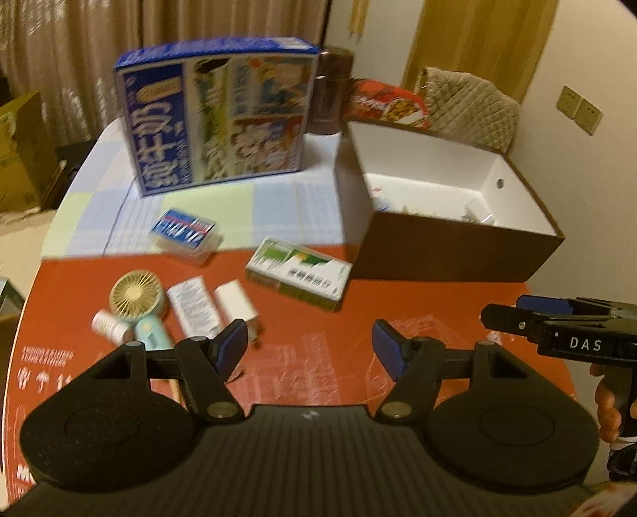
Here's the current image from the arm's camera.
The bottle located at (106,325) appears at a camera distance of 260 millimeters.
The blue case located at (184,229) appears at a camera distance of 355 millimeters.
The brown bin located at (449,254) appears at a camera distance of 353 millimeters.
